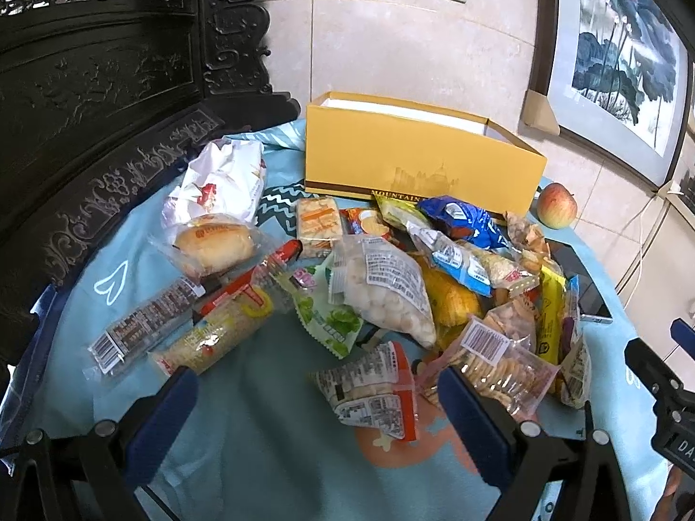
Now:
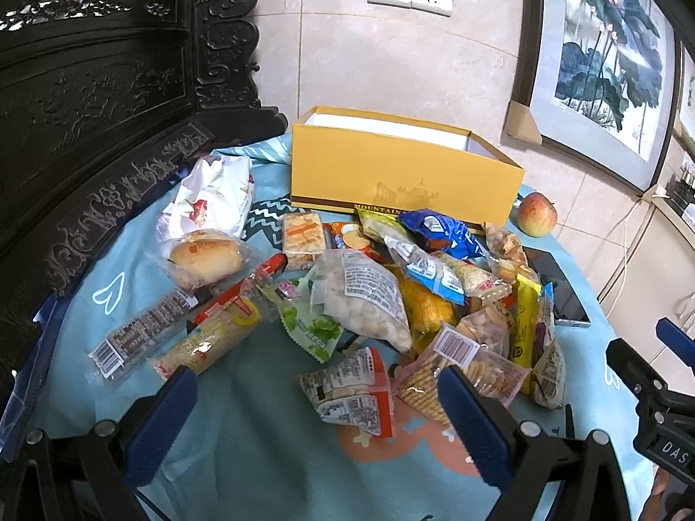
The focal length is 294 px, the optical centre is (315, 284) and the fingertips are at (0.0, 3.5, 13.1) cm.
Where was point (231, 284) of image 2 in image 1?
[241, 272]
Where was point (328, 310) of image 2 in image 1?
[348, 299]
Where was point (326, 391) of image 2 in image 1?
[345, 390]
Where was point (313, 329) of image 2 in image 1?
[330, 321]
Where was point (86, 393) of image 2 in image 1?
[84, 389]
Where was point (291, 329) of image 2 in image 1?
[306, 321]
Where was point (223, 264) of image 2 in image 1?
[232, 251]
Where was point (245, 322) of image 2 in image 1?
[257, 313]
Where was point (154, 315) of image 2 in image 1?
[157, 305]
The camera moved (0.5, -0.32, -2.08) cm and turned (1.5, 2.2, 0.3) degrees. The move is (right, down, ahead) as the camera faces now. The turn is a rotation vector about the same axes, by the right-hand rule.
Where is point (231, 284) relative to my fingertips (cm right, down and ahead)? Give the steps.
In image 1: (241, 272)
Lens distortion: small
With the camera's turn undone = (241, 272) rotated by (-1.5, -2.2, -0.3) degrees = (229, 280)
Parallax in y = 280 - 284 = -4 px, too small to triangulate
Depth ~ 26.6 cm
Right of the camera ~ -7.9 cm
Down from the camera ~ 0.0 cm
Offset = (right, down, depth) - fingertips = (-7.9, 0.0, 26.6) - (0.0, 3.5, 13.1) = (-7.9, -3.5, 13.5) cm
If I closed now, would that point be between the fingertips? no
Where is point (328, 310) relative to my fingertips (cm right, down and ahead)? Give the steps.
In image 1: (348, 299)
Lens distortion: small
With the camera's turn undone = (348, 299) rotated by (-1.5, -2.2, -0.3) degrees = (337, 307)
Parallax in x = 337 - 328 = 9 px, too small to triangulate
Depth ~ 20.9 cm
Right of the camera = (x - centre x) * depth / focal length = (328 - 315) * 20.9 / 294 = 0.9 cm
Down from the camera = (y - centre y) * depth / focal length = (310 - 284) * 20.9 / 294 = 1.8 cm
Offset = (right, down, depth) - fingertips = (0.9, 1.8, 20.9) - (0.0, 3.5, 13.1) = (0.9, -1.7, 7.8) cm
If I closed now, would that point be between the fingertips? no
